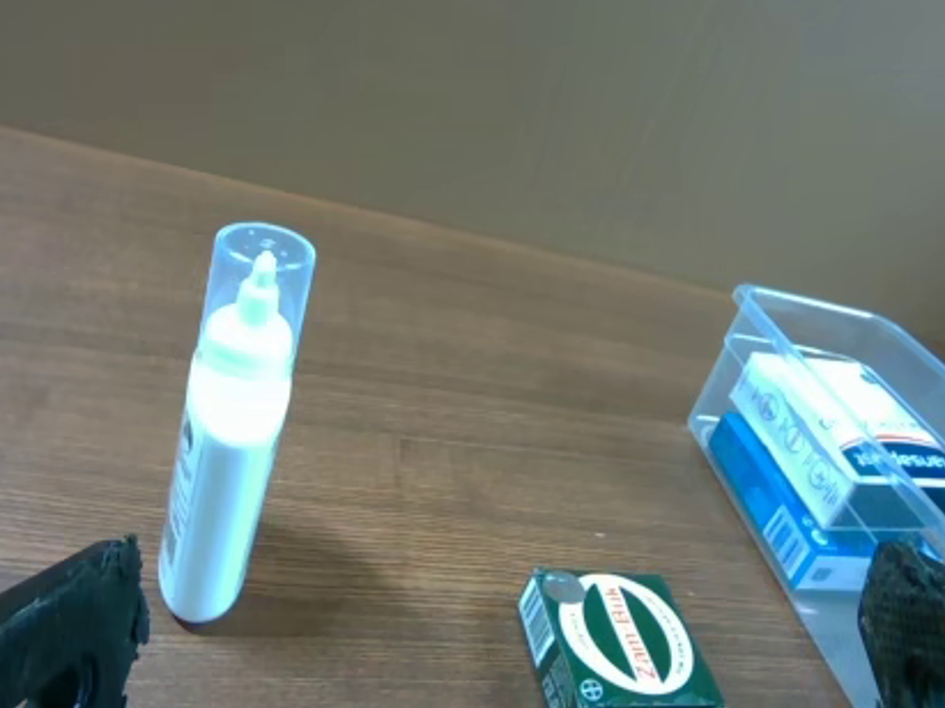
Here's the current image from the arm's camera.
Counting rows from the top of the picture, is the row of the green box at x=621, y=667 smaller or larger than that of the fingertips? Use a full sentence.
The row number is larger for the green box at x=621, y=667.
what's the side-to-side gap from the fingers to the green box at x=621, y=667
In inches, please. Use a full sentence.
To line the gripper up with the green box at x=621, y=667, it needs to move 1.7 in right.
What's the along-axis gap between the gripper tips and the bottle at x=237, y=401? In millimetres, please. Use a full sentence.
The along-axis distance from the fingertips to the bottle at x=237, y=401 works out to 114 mm.
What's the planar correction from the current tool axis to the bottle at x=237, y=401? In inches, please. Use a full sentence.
To line the gripper up with the bottle at x=237, y=401 in its own frame, it should move 3.1 in left and 1.8 in down.
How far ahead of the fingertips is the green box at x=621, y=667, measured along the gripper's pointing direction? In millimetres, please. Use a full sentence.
The approach-axis offset between the TCP and the green box at x=621, y=667 is 117 mm.
